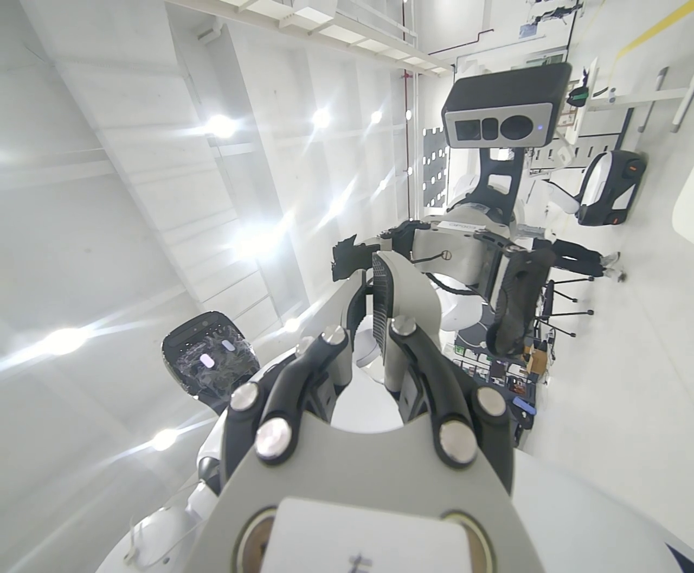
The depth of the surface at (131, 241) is 2.7 m.
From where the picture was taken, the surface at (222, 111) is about 3.2 m away.
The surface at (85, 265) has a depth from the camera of 2.5 m.
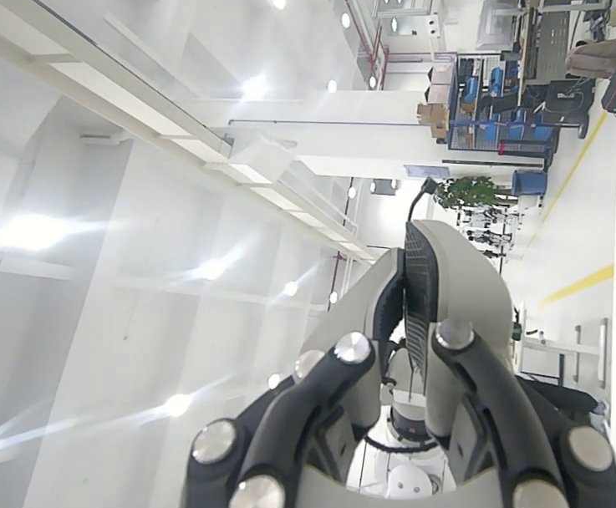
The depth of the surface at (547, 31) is 3.1 m.
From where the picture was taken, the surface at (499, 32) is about 3.5 m away.
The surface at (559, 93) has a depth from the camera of 3.1 m.
